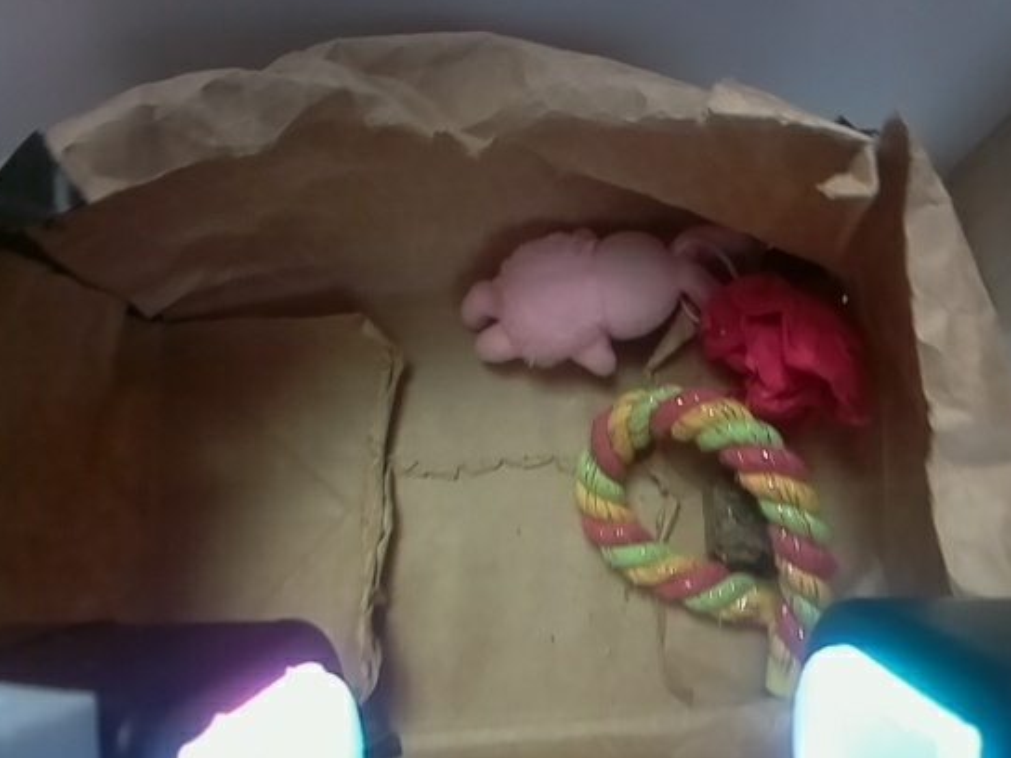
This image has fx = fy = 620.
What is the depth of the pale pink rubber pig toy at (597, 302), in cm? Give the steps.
Real size: about 9.0 cm
Endpoints: (461, 306), (704, 299)
Size in the image = sqrt((704 - 461)^2 + (306 - 299)^2) = 243 px
Depth = focal length * real size / size in the image = 620 * 9.0 / 243 = 23.0 cm
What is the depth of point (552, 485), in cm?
24.0
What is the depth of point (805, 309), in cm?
18.8
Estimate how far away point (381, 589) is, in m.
0.226
